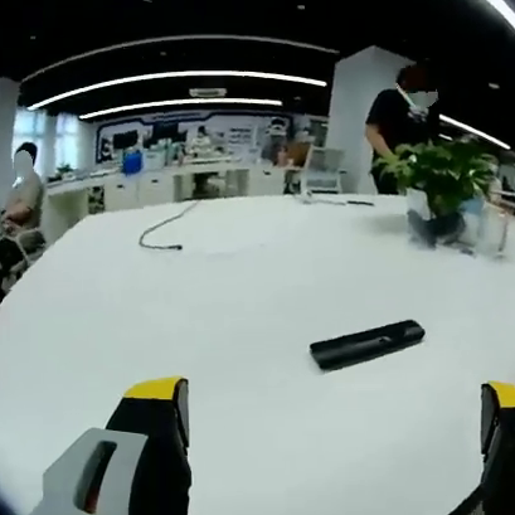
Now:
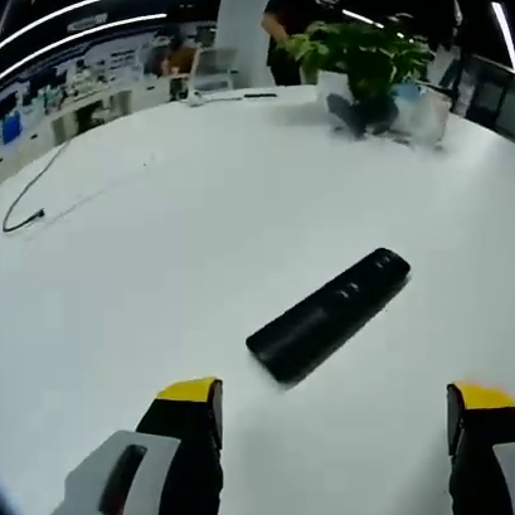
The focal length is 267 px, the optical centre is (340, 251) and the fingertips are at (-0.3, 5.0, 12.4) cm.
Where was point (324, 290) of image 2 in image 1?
[365, 333]
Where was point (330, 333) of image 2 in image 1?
[360, 353]
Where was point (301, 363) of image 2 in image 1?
[338, 362]
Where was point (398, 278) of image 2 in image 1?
[415, 339]
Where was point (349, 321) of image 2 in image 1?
[374, 351]
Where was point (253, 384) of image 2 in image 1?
[305, 368]
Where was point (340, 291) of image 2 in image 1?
[377, 339]
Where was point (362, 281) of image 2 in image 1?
[392, 335]
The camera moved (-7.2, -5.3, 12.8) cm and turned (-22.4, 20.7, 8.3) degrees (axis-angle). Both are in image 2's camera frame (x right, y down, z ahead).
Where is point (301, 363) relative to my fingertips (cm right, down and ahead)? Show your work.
In image 1: (338, 362)
Lens distortion: small
With the camera's turn undone = (338, 362) rotated by (22.4, -20.7, -8.3) degrees = (249, 260)
Shift in y = 260 - 363 = -103 px
Pixels from centre = 260 - 251 = 9 px
Depth = (focal length * move down - pixels from centre * move ahead) / shift = (267 * (-5.3) - 9 * 12.8) / (-103) = (-1415.1 - 115.2) / (-103) = -1530.3 / (-103) = 14.9 cm
Right of the camera ≈ -2.3 cm
Down from the camera ≈ 6.7 cm
Offset = (right, down, depth) - fingertips = (-2.3, 6.7, 14.9) - (-0.3, 5.0, 12.4) = (-2.0, 1.7, 2.5) cm
Between the fingers? no
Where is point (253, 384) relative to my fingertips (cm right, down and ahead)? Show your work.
In image 1: (305, 368)
Lens distortion: large, but it has little effect on this depth
With the camera's turn undone = (305, 368) rotated by (22.4, -20.7, -8.3) degrees = (216, 273)
Shift in y = 273 - 384 = -111 px
Pixels from centre = 273 - 251 = 22 px
Depth = (focal length * move down - pixels from centre * move ahead) / shift = (267 * (-5.3) - 22 * 12.8) / (-111) = (-1415.1 - 281.6) / (-111) = -1696.7 / (-111) = 15.3 cm
Right of the camera ≈ -5.7 cm
Down from the camera ≈ 8.7 cm
Offset = (right, down, depth) - fingertips = (-5.7, 8.7, 15.3) - (-0.3, 5.0, 12.4) = (-5.4, 3.7, 2.9) cm
Between the fingers? no
